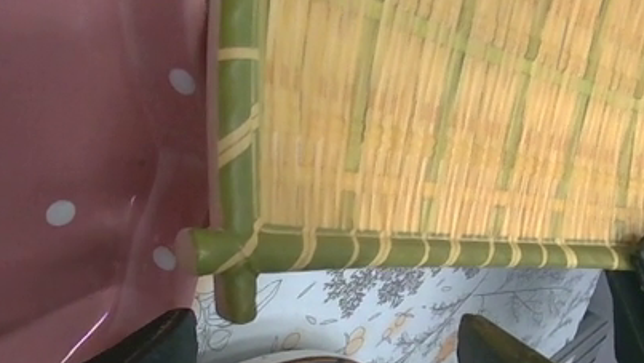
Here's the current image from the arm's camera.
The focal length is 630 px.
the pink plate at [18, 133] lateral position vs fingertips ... Left 6.0 cm
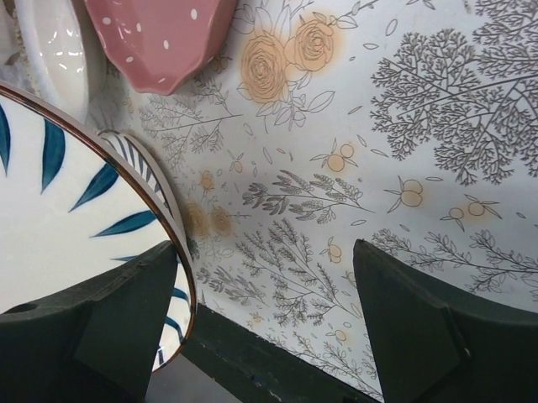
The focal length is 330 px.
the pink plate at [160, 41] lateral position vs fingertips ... Left 8.6 cm
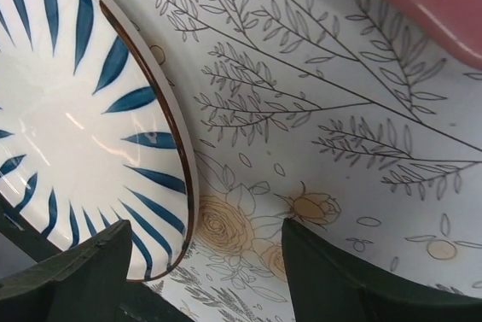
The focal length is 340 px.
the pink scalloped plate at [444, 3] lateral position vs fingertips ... Right 4.9 cm
